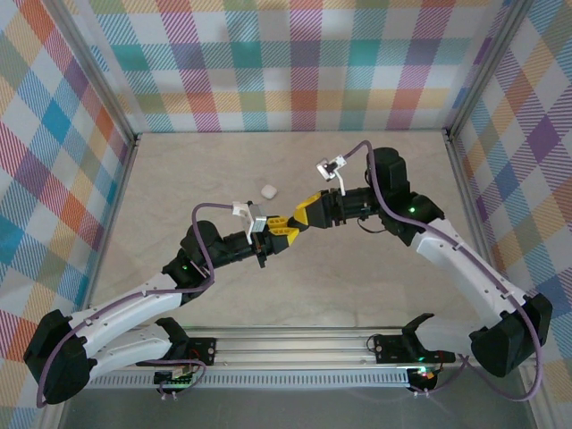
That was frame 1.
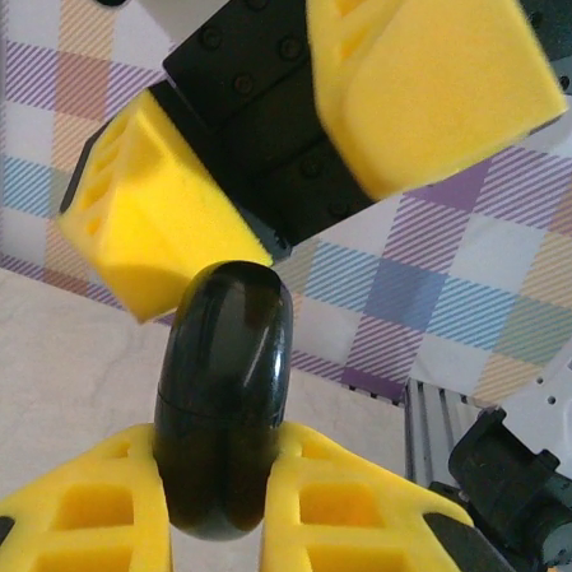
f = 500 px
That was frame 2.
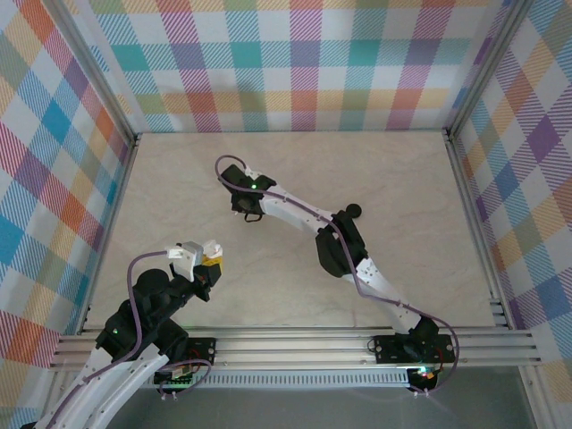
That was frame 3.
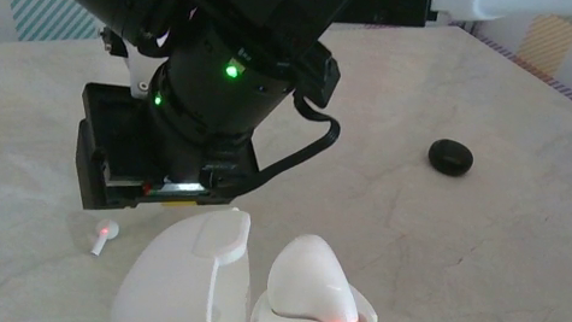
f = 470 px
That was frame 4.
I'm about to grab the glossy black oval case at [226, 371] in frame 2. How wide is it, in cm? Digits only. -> 1.9
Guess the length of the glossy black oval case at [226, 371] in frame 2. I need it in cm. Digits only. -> 4.4
